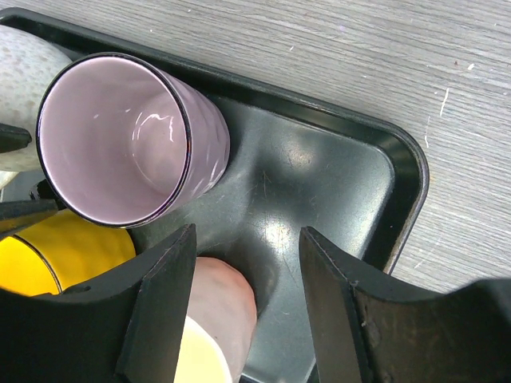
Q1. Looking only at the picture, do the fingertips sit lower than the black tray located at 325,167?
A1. yes

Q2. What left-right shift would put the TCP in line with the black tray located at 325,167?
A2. right 0.054 m

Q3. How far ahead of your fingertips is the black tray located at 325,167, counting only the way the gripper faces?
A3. 0.074 m

